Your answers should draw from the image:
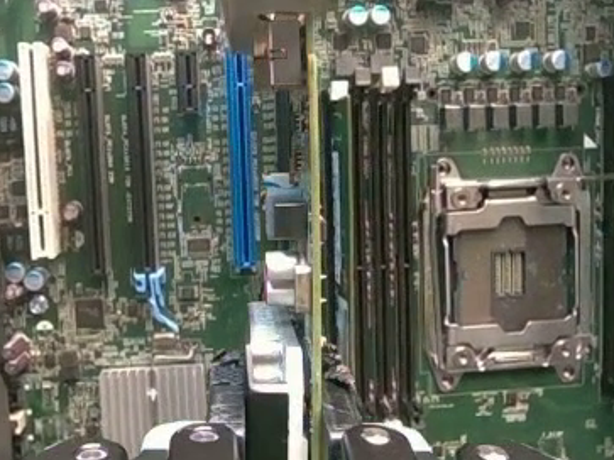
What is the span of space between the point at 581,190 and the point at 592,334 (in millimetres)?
67

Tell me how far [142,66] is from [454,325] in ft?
0.575

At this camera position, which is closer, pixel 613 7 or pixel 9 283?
pixel 9 283

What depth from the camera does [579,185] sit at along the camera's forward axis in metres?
0.306

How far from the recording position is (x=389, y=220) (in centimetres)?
29.6

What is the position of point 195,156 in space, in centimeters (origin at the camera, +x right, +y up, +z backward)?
(-4.8, 3.2, -28.3)

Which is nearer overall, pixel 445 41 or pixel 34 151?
pixel 34 151

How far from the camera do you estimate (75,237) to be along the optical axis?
280 mm

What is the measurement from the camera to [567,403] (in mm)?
323

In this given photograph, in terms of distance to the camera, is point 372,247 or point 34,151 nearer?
point 34,151

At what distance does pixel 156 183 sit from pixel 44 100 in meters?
0.058

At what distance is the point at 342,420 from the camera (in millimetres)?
127

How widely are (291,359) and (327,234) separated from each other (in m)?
0.159

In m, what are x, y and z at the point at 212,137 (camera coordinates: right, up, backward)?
(-0.041, 0.040, -0.282)

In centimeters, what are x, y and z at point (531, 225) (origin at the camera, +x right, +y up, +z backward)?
(9.9, 0.2, -30.4)

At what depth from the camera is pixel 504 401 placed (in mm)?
318

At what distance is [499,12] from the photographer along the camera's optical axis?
29.2 cm

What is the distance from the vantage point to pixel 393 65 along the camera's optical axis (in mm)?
284

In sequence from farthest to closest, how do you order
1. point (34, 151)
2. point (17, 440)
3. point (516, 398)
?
point (516, 398) > point (17, 440) > point (34, 151)

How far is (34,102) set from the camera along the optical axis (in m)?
0.260

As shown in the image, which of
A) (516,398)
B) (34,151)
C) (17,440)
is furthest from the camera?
(516,398)

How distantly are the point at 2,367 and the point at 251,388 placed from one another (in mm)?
192

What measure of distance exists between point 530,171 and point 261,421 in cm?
21.8
